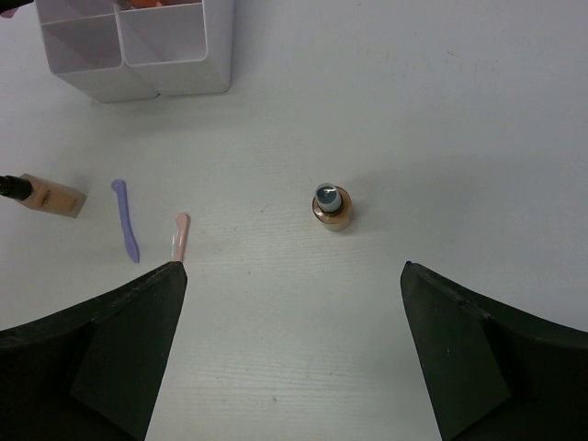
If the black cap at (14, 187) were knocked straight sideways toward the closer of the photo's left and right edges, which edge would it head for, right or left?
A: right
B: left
B

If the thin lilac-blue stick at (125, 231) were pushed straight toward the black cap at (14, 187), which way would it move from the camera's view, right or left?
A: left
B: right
A

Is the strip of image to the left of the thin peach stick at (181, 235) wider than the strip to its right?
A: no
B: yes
A

